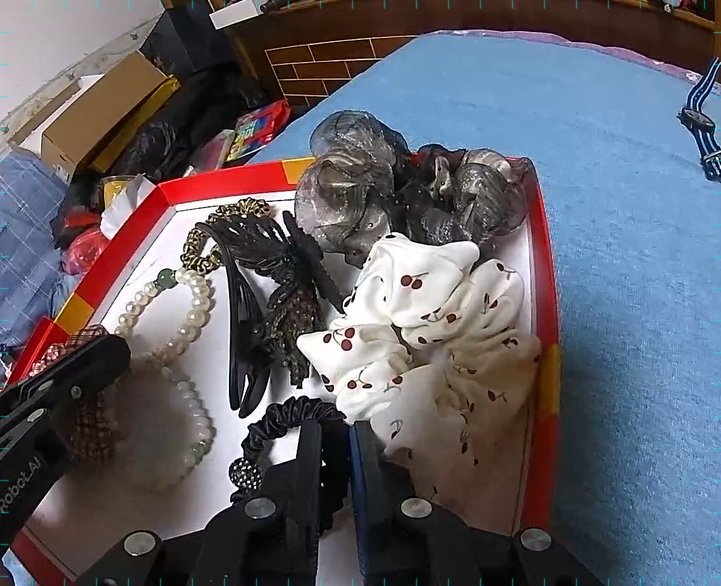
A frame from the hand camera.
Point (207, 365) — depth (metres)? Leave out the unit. 0.174
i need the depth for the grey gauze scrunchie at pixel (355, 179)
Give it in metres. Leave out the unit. 0.161
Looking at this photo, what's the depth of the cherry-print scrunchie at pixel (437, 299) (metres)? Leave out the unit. 0.123
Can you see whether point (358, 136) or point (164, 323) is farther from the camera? point (164, 323)
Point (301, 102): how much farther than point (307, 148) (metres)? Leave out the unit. 0.711
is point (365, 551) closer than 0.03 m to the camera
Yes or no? No.
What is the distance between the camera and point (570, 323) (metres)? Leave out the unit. 0.157
